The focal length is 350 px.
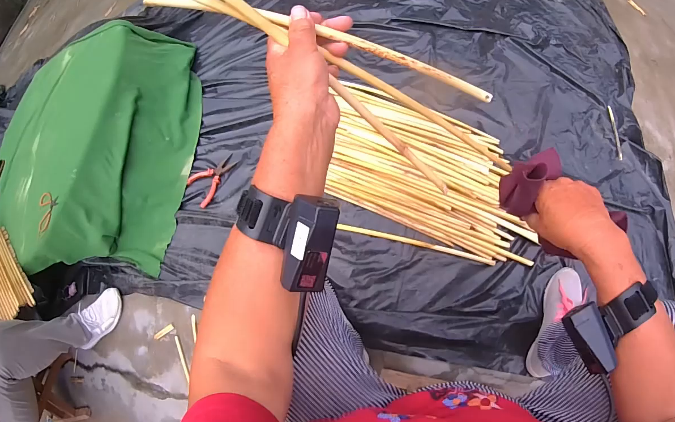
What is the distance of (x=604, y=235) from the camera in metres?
0.252

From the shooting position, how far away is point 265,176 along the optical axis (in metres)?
0.266

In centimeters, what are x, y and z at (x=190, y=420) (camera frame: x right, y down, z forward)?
(-11.4, 14.4, 20.4)

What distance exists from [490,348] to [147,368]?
3.007 feet

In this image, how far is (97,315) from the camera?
32.18 inches

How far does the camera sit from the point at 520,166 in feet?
1.062

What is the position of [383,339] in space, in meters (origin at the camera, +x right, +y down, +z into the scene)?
(0.097, 0.281, 0.725)

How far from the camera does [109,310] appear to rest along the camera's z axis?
0.837 metres

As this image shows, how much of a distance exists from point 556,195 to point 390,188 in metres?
0.483

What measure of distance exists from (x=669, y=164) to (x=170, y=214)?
4.918 feet

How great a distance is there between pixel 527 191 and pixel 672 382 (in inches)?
9.78

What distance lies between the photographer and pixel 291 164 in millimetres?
265

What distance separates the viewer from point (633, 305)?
217mm

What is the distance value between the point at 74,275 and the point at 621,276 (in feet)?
4.334

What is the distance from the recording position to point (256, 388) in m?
0.244

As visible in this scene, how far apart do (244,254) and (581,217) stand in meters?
0.303

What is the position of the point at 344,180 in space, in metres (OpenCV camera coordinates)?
(0.014, -0.068, 0.796)

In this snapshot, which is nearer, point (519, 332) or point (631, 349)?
point (631, 349)

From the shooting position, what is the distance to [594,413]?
0.267 metres
